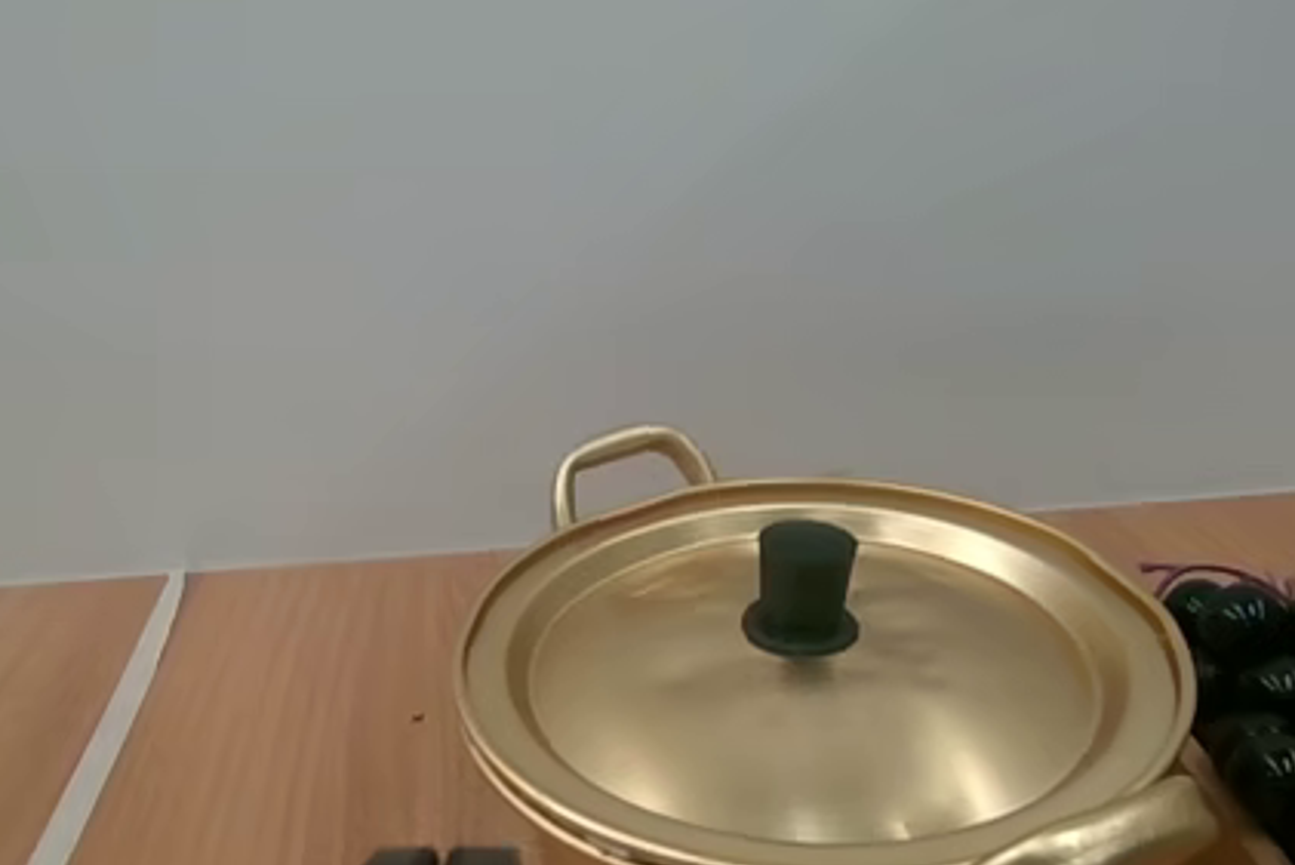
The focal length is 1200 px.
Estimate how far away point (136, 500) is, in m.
0.481
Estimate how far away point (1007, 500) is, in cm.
49.7
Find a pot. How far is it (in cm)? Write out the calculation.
Position in the image: (828, 731)
Edge pixels: (456, 679), (1187, 852)
Apparent size = √((1187 − 456)² + (852 − 679)²) = 751 px
True size ≈ 15.8 cm
Depth = focal length × true size ÷ apparent size = 1200 × 15.8 ÷ 751 = 25.2 cm
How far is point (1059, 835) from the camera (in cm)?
19.9
